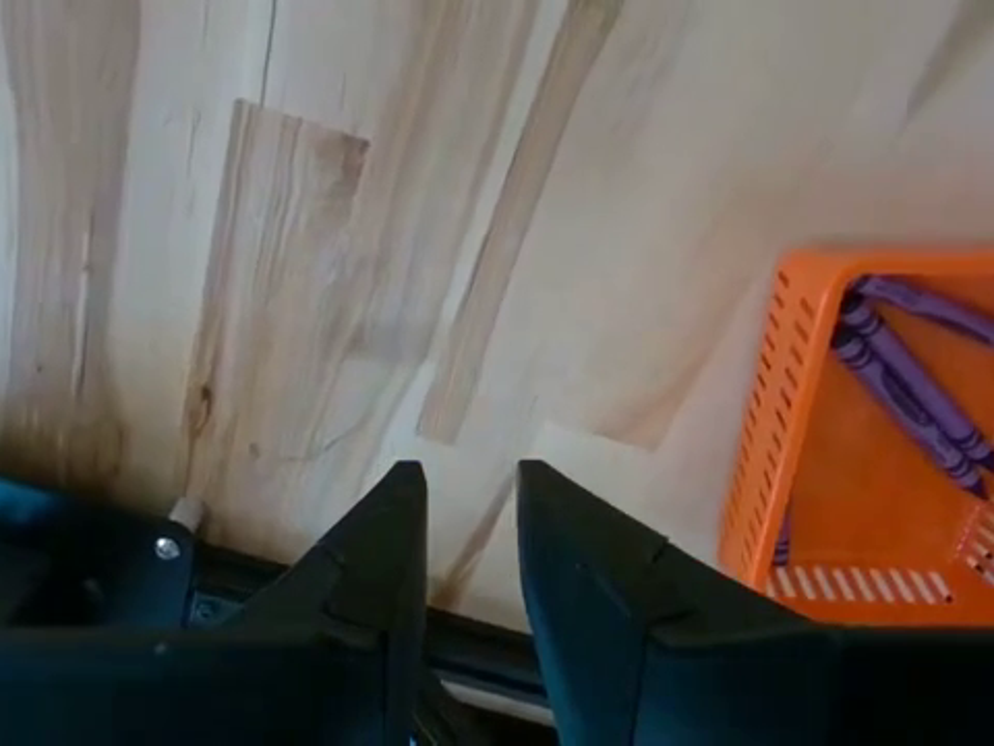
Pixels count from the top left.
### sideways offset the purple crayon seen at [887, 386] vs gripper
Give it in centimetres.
Right 14.9 cm.

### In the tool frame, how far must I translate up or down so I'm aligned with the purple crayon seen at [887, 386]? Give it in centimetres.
Down 2.4 cm.

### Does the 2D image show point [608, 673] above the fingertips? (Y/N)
N.

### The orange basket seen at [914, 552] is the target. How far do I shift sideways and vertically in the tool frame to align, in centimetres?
Right 18.4 cm, down 9.6 cm.

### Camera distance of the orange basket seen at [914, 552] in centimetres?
25.8 cm.

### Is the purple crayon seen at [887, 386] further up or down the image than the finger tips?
Up.

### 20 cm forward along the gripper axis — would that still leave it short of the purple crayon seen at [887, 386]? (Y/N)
N.

